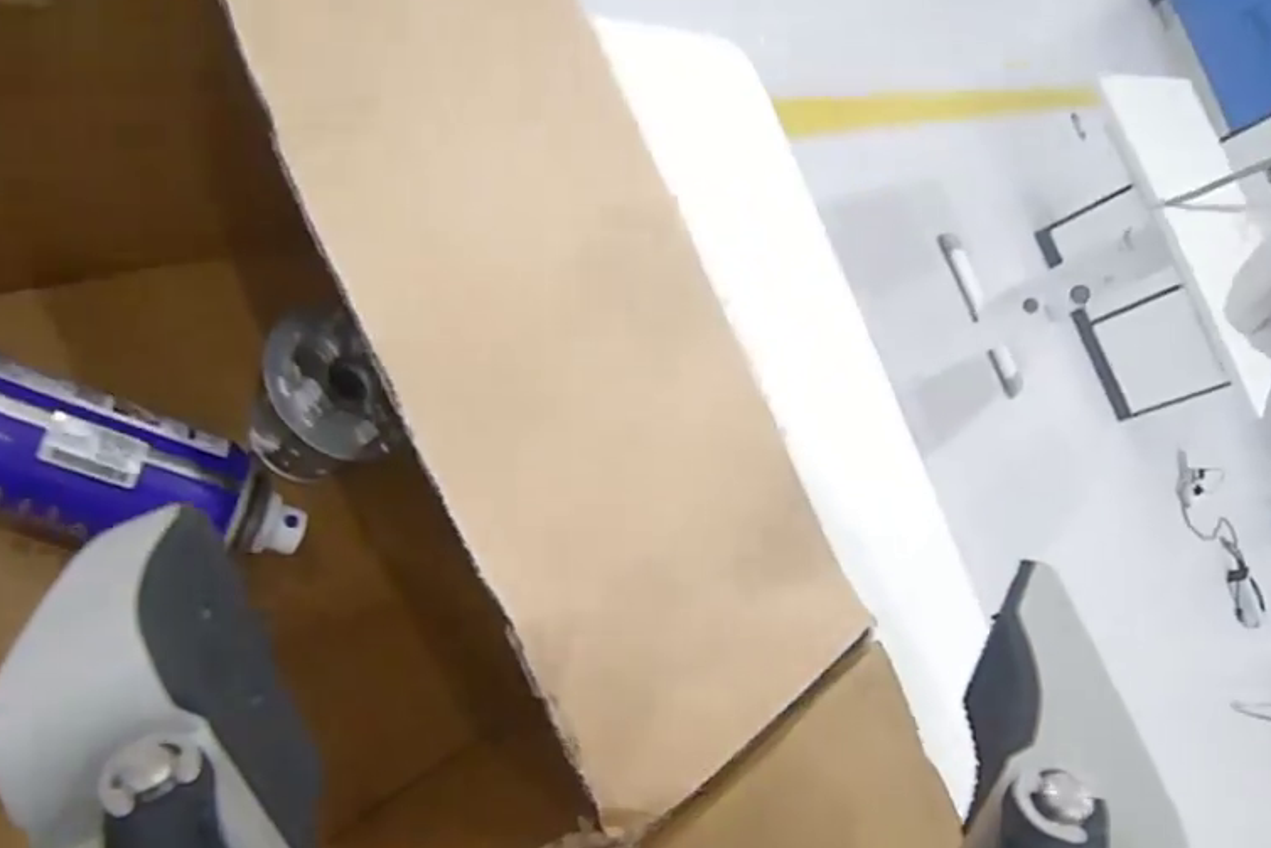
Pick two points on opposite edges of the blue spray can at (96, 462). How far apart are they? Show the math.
True size ≈ 4.4 cm
Edge pixels: (70, 538), (118, 400)
Size in pixels = √((118 − 70)² + (538 − 400)²) = 146 px
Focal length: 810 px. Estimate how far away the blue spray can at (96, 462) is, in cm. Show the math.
Distance from the camera = focal length × true size ÷ size in pixels = 810 × 4.4 ÷ 146 = 24.4 cm
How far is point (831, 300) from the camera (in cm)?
61.3
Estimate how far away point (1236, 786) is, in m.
2.54
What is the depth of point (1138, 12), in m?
4.14
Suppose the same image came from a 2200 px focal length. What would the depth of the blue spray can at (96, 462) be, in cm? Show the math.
Distance from the camera = focal length × true size ÷ size in pixels = 2200 × 4.4 ÷ 146 = 66.3 cm
